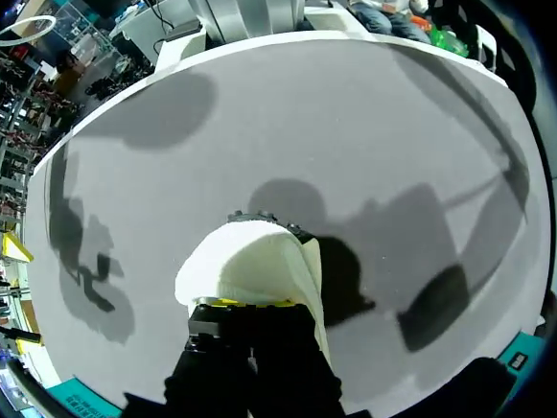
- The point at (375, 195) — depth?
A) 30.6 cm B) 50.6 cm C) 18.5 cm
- C
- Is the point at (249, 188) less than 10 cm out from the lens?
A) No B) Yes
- A
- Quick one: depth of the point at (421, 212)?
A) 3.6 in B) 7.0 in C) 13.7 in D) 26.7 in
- B
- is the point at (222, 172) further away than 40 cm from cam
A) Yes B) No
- B
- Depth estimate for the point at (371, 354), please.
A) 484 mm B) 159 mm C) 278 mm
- B
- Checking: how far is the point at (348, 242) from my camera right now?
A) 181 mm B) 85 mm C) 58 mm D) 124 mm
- A
